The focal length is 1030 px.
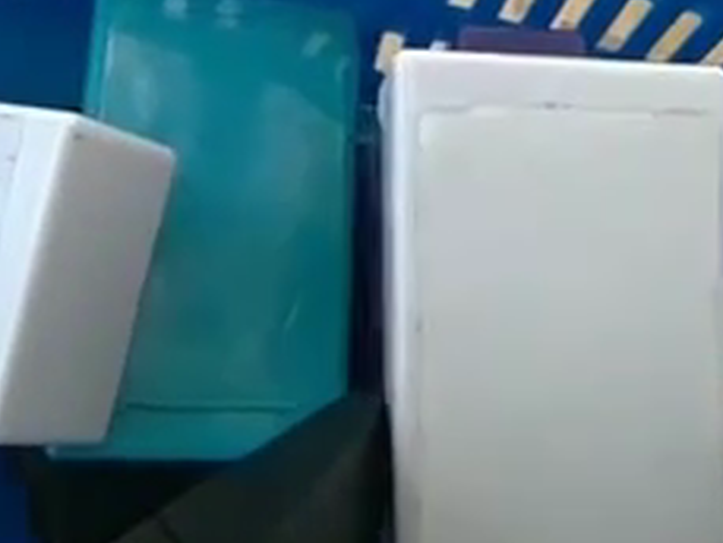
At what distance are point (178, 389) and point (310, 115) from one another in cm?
3.9

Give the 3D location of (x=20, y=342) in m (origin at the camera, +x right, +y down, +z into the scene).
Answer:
(-0.034, 0.007, 0.108)

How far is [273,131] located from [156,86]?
0.051ft

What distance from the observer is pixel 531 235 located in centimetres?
10.0

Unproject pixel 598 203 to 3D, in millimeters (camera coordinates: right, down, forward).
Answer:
(24, -7, 101)

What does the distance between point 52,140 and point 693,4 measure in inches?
3.06

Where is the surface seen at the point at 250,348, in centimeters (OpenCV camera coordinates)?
(-1.3, 1.0, 13.0)

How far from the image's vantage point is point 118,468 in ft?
0.43

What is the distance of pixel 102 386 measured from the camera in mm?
118

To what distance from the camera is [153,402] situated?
5.02 inches

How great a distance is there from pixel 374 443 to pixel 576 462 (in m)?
0.02

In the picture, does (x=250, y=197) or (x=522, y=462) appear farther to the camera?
(x=250, y=197)

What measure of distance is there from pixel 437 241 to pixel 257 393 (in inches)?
1.57

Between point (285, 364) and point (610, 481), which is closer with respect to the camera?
point (610, 481)

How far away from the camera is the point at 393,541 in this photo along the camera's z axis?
101 millimetres

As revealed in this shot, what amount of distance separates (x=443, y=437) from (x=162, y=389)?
43mm

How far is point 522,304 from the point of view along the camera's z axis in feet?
0.33

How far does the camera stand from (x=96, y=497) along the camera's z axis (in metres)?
0.13

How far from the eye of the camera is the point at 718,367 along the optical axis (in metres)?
0.10

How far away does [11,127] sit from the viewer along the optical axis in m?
0.11
